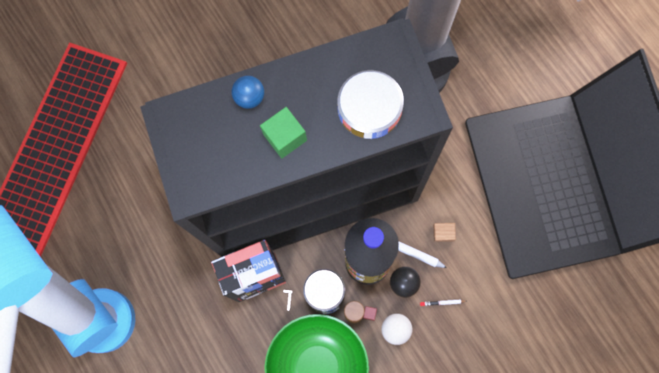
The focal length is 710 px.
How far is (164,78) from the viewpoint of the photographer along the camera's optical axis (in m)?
1.47

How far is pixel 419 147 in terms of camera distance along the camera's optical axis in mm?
1088

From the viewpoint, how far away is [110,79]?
4.762ft

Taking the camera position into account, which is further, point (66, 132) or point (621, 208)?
point (66, 132)

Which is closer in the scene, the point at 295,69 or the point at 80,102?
the point at 295,69

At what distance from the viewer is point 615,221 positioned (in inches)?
53.23

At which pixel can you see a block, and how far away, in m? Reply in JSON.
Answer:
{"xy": [370, 313], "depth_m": 1.326}

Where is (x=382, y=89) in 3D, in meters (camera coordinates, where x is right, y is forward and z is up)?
(0.069, 0.911, 0.125)

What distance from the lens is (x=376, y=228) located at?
107.1 cm

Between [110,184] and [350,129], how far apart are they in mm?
687

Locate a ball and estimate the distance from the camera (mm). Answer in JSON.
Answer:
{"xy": [396, 329], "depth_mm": 1285}

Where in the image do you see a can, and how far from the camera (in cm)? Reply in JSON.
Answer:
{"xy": [324, 291], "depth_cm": 125.1}

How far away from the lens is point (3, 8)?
1.51m

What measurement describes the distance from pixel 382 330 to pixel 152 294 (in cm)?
44.9

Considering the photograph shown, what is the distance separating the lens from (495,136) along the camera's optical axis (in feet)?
4.62

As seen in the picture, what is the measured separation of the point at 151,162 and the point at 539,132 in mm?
781

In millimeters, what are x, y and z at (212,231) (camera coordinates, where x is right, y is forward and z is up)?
(-177, 1066, -67)

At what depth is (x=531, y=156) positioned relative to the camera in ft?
4.58

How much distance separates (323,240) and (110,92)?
1.751ft
